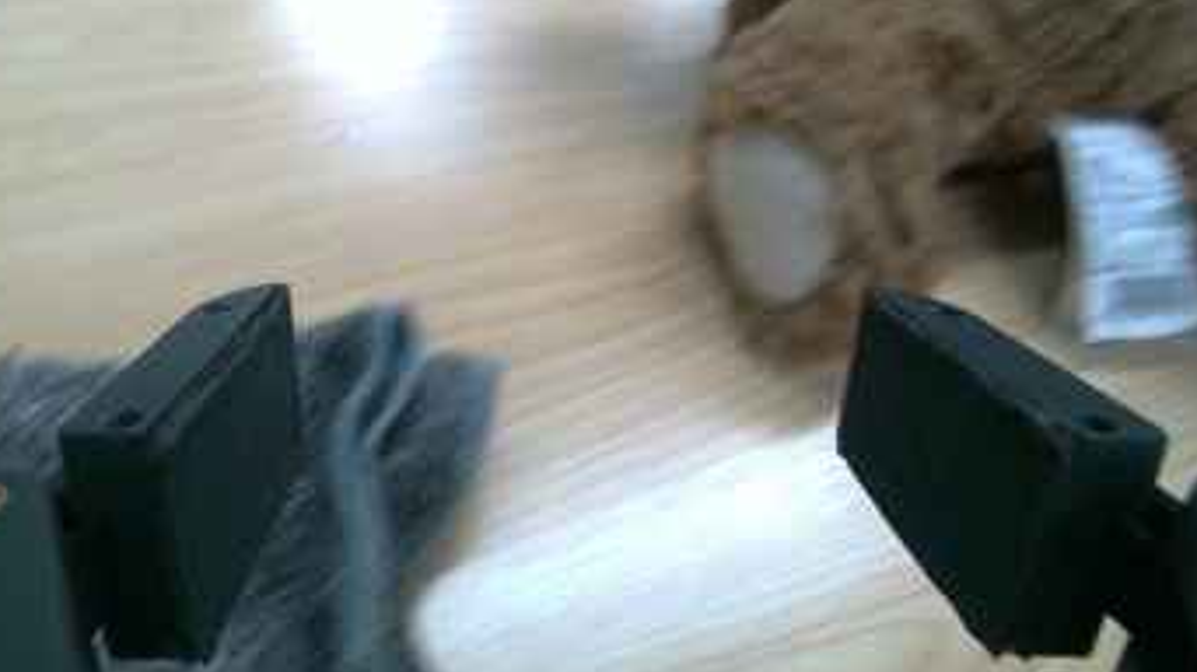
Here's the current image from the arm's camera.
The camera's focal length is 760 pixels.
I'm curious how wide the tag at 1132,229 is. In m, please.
About 0.034 m.
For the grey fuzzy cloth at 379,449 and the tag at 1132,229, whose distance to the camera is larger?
The tag.
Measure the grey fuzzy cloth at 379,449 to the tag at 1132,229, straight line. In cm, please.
About 21.5 cm.
